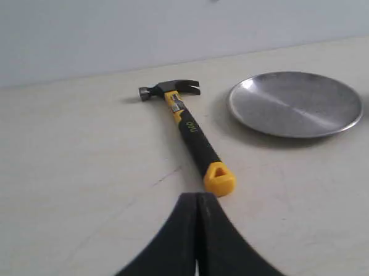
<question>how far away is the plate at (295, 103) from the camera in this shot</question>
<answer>roughly 496mm</answer>
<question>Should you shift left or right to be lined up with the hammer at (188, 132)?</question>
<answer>left</answer>
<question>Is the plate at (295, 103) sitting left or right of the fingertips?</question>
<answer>right</answer>
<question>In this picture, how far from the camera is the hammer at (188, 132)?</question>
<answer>roughly 419mm</answer>
